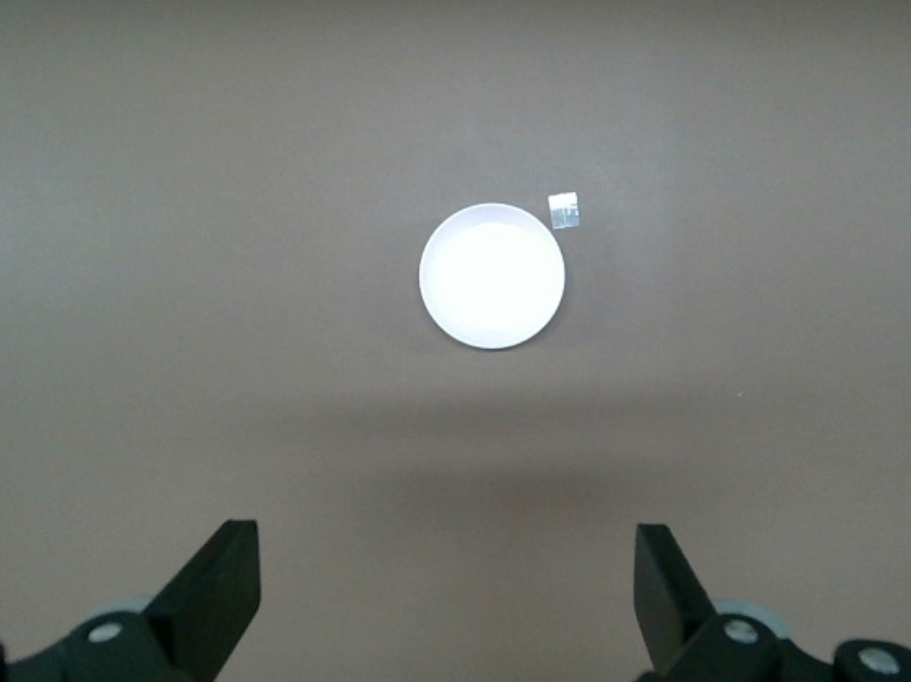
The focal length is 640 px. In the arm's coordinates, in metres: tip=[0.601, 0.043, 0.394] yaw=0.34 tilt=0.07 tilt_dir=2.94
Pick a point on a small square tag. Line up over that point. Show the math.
Small square tag: at (563, 211)
Where the gripper would land: (504, 341)
Offset right in the image ~ 0.054 m
Offset up in the image ~ 0.113 m
Image right, in the arm's axes = (cos(yaw), sin(yaw)) = (cos(0.34), sin(0.34)) = (0.943, 0.333)
Image up, in the arm's axes = (-sin(yaw), cos(yaw)) = (-0.333, 0.943)
Move = offset right * image right + offset up * image up = 0.054 * (0.943, 0.333) + 0.113 * (-0.333, 0.943) = (0.013, 0.125) m
Goal = tip + move = (0.601, 0.043) + (0.013, 0.125) = (0.614, 0.168) m
Distance to move = sqrt(0.013**2 + 0.125**2) = 0.126 m
Lined up to begin with (within 0.02 m)? 0.126 >= 0.02, so no
